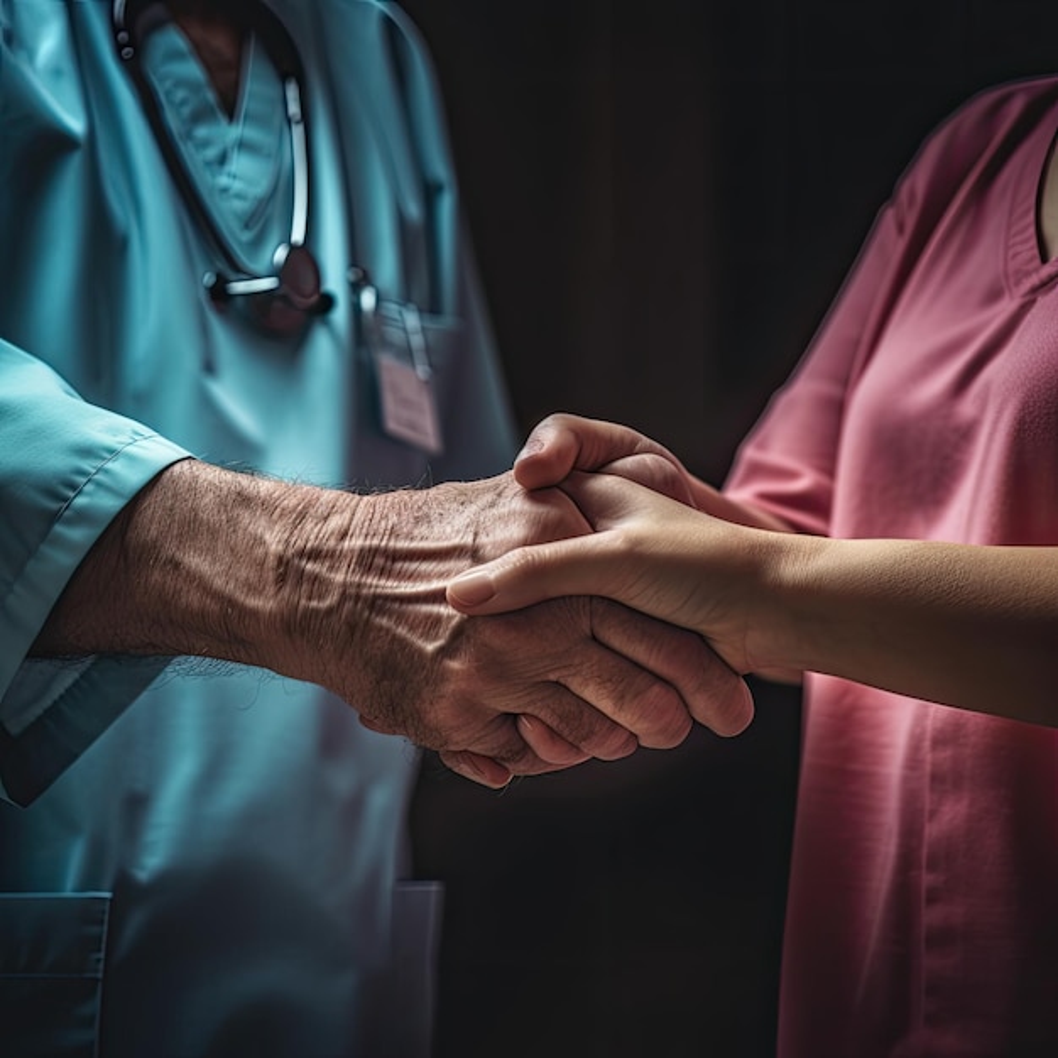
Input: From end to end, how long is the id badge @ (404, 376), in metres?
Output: I'd put the id badge @ (404, 376) at 0.085m.
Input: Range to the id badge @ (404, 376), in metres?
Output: 0.921m.
